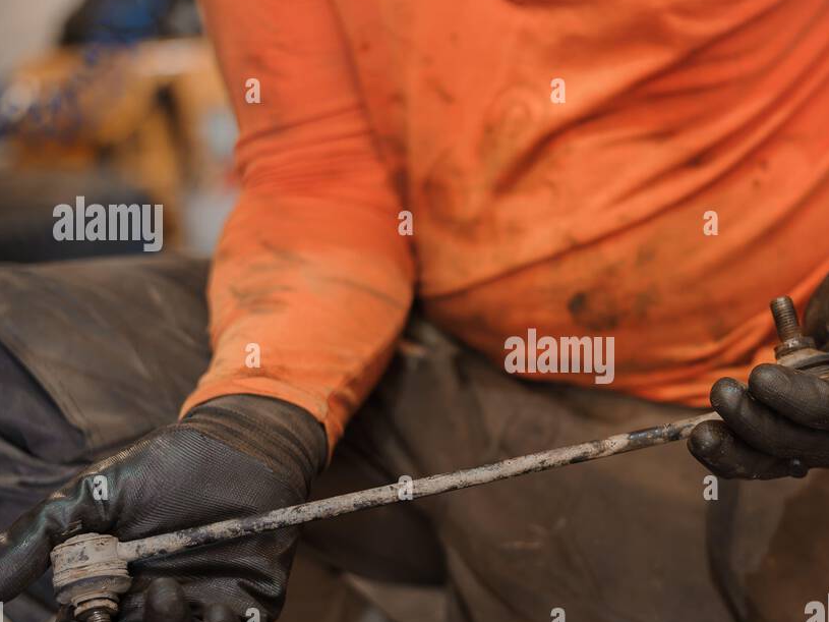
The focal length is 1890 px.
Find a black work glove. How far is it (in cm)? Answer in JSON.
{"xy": [188, 580], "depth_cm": 96.0}
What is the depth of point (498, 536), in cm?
108.9
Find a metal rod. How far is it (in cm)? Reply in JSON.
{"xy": [409, 492], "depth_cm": 93.3}
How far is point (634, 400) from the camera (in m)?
1.119
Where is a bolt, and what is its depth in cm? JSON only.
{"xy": [798, 343], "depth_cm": 95.5}
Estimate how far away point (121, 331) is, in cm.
108.9
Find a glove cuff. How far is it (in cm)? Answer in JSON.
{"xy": [267, 435], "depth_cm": 98.4}
